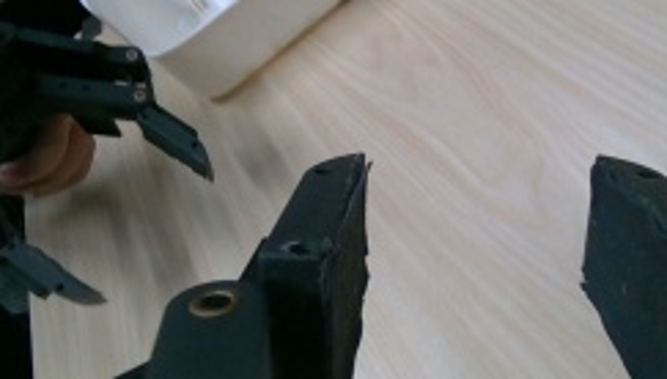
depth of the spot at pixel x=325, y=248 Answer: Roughly 0.074m.
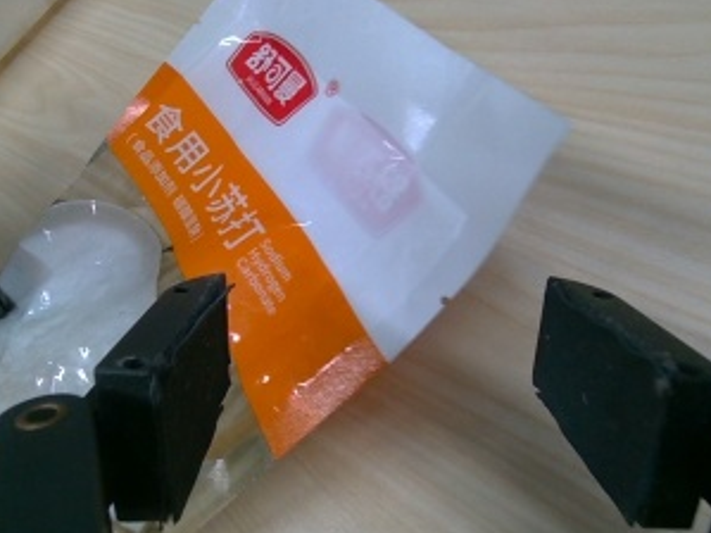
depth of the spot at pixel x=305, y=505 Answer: Roughly 0.142m.
